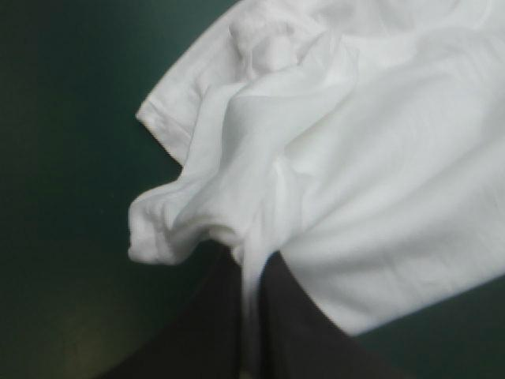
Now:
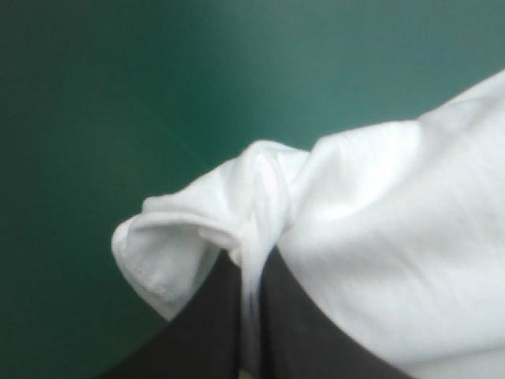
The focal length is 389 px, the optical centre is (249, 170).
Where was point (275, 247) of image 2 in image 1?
moved
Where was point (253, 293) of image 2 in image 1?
moved
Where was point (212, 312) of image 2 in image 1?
on the gripper
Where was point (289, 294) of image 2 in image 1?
on the gripper
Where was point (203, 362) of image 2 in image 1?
on the gripper
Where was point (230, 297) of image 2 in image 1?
on the gripper
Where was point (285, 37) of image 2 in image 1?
out of view
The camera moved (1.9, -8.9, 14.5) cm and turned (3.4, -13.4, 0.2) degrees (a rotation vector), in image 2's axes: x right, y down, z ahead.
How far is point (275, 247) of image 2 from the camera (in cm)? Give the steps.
Same point in image 1: it moved, so can't triangulate
Estimated depth ≈ 11.3 cm
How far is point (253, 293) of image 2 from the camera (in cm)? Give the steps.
Same point in image 1: it moved, so can't triangulate
Estimated depth ≈ 10.0 cm
